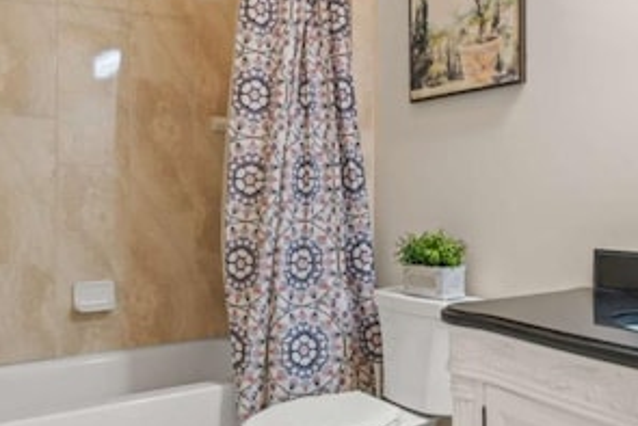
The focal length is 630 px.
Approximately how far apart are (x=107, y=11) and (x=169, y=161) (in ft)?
2.20

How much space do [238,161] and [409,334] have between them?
84cm

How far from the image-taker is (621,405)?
0.99 metres

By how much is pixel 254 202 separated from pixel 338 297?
1.47 ft

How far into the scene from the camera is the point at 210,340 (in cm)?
291

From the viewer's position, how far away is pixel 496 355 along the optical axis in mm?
1217

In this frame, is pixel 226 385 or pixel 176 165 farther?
pixel 176 165

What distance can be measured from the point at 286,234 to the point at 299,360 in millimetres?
428

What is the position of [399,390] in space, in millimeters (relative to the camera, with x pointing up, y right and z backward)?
(-539, 252, -1927)

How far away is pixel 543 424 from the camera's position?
44.2 inches

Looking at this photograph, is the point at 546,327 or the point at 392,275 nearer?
the point at 546,327

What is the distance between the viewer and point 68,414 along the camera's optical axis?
2.05 metres

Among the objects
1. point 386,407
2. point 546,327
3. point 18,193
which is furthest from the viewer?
point 18,193

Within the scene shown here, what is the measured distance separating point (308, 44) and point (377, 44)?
0.94ft

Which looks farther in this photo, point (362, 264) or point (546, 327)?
point (362, 264)

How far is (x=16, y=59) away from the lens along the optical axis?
2.56 meters

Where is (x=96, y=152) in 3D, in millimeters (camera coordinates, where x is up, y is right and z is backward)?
(256, -911, -2706)

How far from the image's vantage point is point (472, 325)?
4.10 feet

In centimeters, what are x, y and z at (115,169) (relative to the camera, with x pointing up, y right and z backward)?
(19, -84, -275)

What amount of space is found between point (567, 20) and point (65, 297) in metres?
2.16

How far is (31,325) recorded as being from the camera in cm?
261

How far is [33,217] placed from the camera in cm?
261

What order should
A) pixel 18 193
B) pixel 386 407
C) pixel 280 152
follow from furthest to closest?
pixel 18 193, pixel 280 152, pixel 386 407
